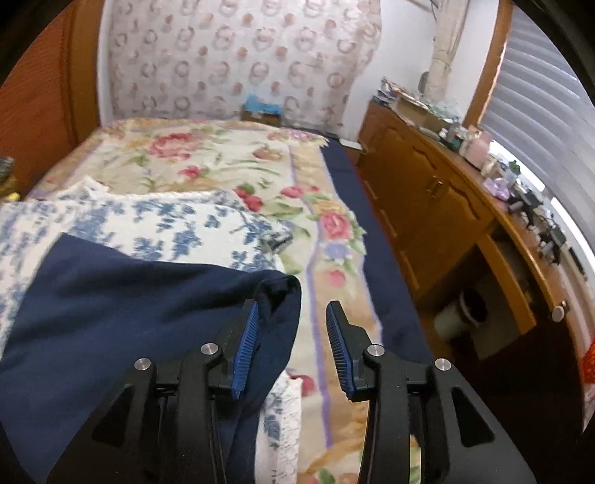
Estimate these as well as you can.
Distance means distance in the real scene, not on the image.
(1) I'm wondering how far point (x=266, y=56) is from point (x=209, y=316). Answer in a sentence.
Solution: Measured in 3D, the distance from point (x=209, y=316) to point (x=266, y=56) is 194.1 centimeters.
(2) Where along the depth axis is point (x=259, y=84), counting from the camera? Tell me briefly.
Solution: Along the camera's viewing axis, point (x=259, y=84) is 149.8 centimeters out.
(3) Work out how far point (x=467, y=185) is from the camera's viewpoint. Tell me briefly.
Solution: The z-distance from the camera to point (x=467, y=185) is 78.1 centimeters.
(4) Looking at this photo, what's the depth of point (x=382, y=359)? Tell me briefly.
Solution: Along the camera's viewing axis, point (x=382, y=359) is 6.9 centimeters out.
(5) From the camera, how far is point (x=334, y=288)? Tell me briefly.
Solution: The range from the camera to point (x=334, y=288) is 54.4 centimeters.
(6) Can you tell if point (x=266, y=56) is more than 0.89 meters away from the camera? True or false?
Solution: true
